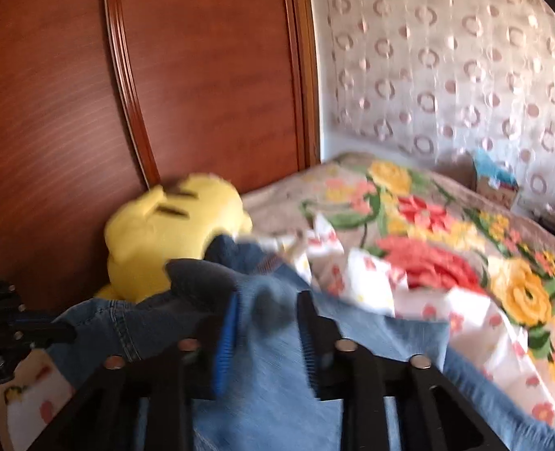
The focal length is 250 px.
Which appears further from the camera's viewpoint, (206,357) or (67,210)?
(67,210)

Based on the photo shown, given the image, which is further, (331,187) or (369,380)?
(331,187)

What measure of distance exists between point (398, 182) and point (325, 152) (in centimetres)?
122.0

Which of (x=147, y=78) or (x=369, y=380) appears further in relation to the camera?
(x=147, y=78)

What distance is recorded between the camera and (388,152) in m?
1.656

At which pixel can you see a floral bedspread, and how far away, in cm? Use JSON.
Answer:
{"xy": [452, 250], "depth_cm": 63.7}

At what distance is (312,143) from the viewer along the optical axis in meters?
1.187

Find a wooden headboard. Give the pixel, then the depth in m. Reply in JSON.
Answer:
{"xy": [127, 99], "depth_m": 0.488}

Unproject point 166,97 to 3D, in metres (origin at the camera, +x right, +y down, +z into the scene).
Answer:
(-0.285, -0.340, 0.567)

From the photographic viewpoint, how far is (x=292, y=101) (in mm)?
934

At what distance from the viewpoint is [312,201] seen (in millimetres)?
796

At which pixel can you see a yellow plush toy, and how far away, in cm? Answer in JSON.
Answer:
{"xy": [171, 234], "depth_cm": 48.7}

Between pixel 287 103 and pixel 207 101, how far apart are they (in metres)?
0.366

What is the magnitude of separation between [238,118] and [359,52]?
4.082 feet

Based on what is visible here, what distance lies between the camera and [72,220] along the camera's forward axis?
0.499 m

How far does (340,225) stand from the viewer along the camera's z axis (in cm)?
71.9

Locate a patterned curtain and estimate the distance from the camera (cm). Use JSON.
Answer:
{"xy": [452, 71], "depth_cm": 104.9}

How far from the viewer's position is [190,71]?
0.587m

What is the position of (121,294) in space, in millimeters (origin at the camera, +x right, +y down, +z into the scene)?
(-319, 140, 443)

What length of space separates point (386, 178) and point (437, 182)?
0.241 meters

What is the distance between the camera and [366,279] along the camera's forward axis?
45.3cm
